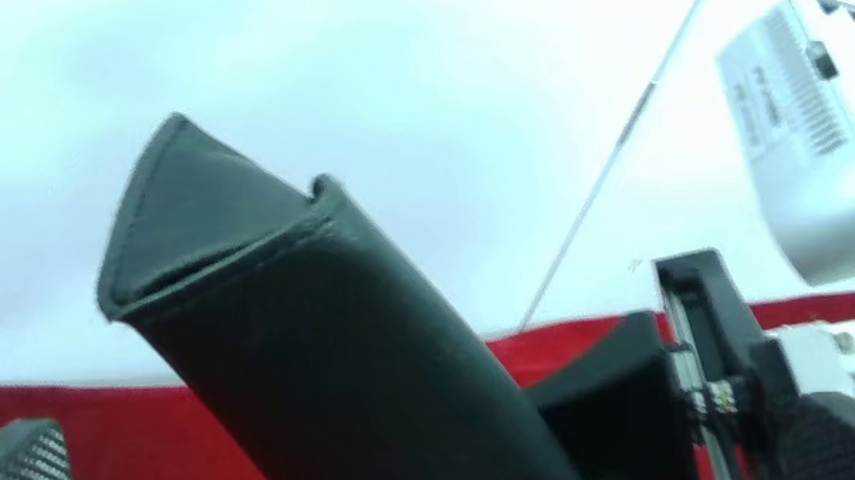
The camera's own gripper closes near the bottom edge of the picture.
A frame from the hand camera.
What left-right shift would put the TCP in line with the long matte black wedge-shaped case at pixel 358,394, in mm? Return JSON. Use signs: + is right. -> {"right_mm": -12}
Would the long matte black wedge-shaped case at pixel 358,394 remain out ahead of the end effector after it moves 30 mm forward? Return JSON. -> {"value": true}
